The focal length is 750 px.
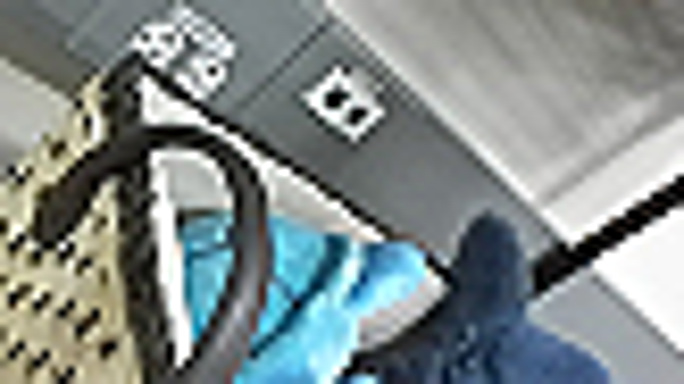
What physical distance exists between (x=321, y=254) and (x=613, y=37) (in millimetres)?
443

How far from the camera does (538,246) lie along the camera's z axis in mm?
802

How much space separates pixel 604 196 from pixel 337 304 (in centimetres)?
59.4

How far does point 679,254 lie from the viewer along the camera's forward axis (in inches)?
39.37

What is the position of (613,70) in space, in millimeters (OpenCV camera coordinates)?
(235, -106, 717)

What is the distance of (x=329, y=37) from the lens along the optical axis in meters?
0.524

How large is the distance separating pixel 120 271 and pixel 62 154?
9.5 cm

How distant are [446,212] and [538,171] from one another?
0.125 m

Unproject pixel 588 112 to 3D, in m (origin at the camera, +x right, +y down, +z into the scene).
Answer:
(0.223, -0.072, 0.745)

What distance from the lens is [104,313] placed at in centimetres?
24.9

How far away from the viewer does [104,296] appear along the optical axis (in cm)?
25.3

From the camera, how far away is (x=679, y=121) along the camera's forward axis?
2.641ft

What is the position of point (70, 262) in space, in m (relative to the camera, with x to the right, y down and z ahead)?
(-0.104, 0.027, 0.274)

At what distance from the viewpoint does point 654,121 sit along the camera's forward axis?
79.1 centimetres

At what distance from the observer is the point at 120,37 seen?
1.509ft

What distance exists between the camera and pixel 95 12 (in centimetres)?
44.2

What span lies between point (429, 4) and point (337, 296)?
33.0 cm

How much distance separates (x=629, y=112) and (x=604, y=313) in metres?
0.334
